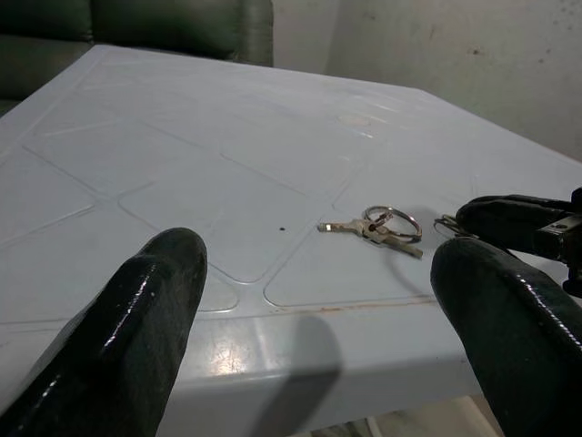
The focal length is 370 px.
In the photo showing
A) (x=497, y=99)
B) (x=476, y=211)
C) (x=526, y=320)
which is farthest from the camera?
(x=497, y=99)

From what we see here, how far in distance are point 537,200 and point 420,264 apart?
0.075 m

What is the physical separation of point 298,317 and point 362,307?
0.112 feet

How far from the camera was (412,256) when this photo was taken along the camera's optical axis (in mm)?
229

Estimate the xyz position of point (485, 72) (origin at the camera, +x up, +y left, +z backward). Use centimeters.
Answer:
(39.5, -52.3, -100.3)

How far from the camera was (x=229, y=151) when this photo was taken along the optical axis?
1.081 feet

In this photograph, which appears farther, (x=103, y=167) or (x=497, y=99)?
(x=497, y=99)

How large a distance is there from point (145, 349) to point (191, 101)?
1.453ft

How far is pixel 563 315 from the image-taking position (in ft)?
0.207

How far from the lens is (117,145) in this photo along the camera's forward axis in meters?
0.297

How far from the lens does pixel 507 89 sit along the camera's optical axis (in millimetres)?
943

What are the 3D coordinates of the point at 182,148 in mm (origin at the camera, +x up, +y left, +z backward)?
(58, 95, -314)

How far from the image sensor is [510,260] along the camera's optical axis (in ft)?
0.258

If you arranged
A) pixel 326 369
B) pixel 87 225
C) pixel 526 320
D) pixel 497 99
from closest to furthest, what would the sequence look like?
1. pixel 526 320
2. pixel 326 369
3. pixel 87 225
4. pixel 497 99

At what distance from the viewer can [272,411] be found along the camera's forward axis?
142 mm

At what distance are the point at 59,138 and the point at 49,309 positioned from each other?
0.647 ft

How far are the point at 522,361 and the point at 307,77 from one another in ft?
2.590

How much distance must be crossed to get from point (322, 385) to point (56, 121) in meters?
0.319

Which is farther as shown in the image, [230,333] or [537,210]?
[537,210]

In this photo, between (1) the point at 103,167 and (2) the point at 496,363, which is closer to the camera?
(2) the point at 496,363

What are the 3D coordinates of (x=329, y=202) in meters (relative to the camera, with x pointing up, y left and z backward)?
(0.011, -0.026, -0.272)

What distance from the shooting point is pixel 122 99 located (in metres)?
0.417

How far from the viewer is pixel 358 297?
0.608 feet
